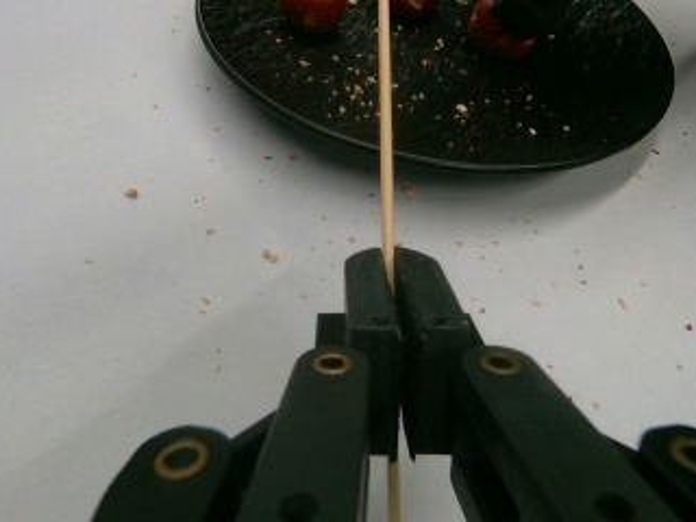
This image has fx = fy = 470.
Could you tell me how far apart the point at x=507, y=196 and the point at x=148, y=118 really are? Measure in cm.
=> ~14.2 centimetres
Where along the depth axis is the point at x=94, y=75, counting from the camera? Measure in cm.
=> ~19.6 centimetres
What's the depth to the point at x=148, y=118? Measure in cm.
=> ~18.4 centimetres
